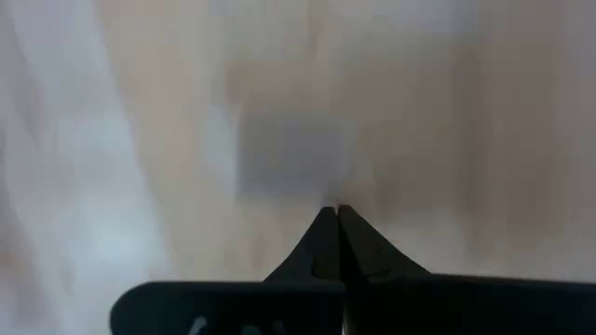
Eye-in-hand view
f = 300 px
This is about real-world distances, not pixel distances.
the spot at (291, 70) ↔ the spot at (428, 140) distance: 0.05 m
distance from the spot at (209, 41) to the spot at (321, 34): 0.04 m
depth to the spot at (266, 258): 0.13 m
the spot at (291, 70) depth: 0.10 m
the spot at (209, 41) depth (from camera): 0.11 m
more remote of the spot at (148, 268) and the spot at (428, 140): the spot at (148, 268)
